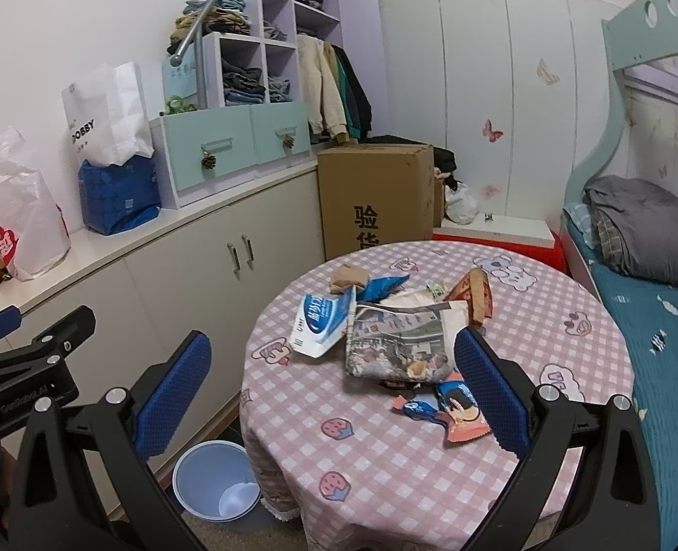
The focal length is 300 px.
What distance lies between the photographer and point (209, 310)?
893 mm

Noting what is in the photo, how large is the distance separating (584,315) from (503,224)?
130.2 centimetres

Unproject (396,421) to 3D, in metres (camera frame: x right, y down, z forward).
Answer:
(0.059, 0.152, 0.282)

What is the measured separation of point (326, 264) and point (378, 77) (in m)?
1.46

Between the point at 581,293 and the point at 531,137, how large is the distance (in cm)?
138.1

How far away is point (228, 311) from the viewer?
972mm

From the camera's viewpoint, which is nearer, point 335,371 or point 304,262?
point 335,371

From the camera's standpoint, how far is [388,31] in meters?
1.34

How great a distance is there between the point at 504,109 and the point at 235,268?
159.8cm

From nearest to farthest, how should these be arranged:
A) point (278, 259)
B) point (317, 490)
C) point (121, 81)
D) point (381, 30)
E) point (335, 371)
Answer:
1. point (317, 490)
2. point (335, 371)
3. point (121, 81)
4. point (278, 259)
5. point (381, 30)

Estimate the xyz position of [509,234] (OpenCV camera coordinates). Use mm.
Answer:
(892, -197, 1388)

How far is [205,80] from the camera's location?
0.81 metres

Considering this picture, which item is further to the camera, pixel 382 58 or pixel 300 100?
pixel 382 58

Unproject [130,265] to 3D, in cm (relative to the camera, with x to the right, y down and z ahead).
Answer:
(-51.8, -1.1, 62.2)

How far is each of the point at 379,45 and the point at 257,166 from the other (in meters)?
1.09

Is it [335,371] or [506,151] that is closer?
[335,371]

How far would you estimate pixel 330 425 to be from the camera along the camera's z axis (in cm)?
28.4

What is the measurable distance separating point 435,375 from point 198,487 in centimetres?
81.4

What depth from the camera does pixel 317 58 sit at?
1.17m

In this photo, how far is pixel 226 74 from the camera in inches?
33.71

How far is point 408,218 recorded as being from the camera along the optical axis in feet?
3.86

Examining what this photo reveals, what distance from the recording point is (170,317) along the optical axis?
0.76 m

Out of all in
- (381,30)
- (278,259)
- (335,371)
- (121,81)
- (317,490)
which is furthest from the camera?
(381,30)
